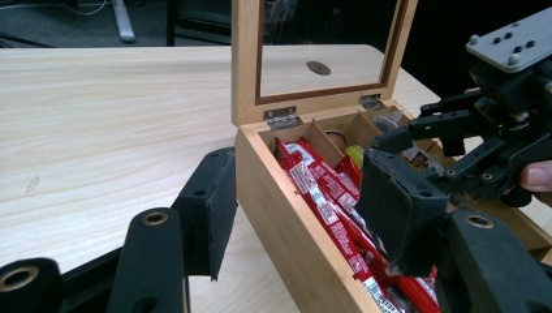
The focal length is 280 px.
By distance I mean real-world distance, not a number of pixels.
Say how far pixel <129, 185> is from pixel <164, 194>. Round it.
Measured in 3D, the distance from pixel <129, 185> to pixel <164, 194> is 0.03 m.
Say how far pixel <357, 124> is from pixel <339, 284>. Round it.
Measured in 3D, the distance from pixel <357, 124> to pixel <339, 284> is 0.19 m.
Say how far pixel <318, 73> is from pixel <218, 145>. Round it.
Measured in 3D, the distance from pixel <318, 73> to pixel <218, 145> is 0.14 m.
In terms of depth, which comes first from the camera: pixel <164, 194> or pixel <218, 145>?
Of pixel <164, 194> and pixel <218, 145>, the camera is closer to pixel <164, 194>.
